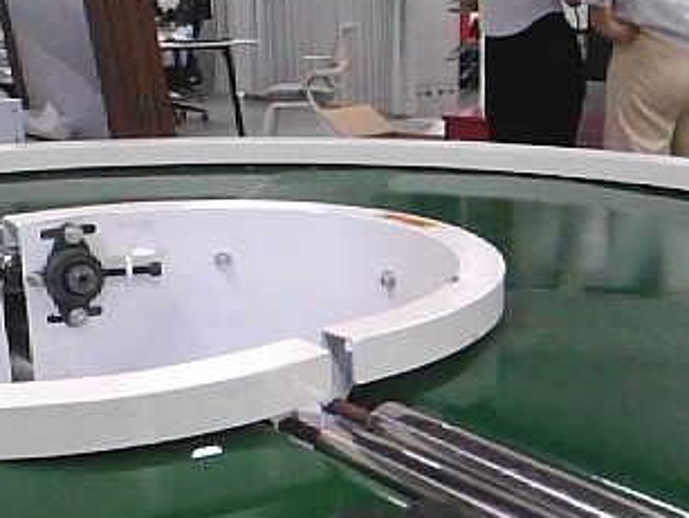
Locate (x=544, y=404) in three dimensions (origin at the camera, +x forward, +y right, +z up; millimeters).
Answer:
(707, 129, -94)

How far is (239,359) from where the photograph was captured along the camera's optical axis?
677mm

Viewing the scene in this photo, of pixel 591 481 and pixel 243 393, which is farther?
pixel 243 393

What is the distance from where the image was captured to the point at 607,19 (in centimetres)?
281.7

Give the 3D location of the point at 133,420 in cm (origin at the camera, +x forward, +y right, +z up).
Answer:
(63.0, -11.9, -9.2)

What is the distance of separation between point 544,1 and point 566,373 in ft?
7.802

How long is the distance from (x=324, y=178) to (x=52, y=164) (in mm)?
397

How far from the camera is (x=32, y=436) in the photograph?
62.0 cm

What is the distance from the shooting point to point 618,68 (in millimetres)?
2856

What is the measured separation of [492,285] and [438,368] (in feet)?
0.284

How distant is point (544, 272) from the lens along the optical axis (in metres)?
1.047

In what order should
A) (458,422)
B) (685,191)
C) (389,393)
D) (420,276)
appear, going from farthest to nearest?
(685,191), (420,276), (389,393), (458,422)

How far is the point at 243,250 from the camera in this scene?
1.161 metres

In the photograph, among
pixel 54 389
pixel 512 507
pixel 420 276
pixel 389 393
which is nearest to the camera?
pixel 512 507

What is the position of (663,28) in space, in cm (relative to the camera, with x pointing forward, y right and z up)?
(276.3, 79.1, 57.3)

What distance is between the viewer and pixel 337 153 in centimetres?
170.6

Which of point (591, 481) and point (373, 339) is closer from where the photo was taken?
point (591, 481)

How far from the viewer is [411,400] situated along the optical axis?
725mm

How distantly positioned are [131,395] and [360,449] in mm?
134

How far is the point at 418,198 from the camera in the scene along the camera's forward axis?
4.700 feet

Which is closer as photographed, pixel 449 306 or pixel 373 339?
pixel 373 339

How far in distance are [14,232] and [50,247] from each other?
0.122 ft

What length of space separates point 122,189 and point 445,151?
47.3 cm
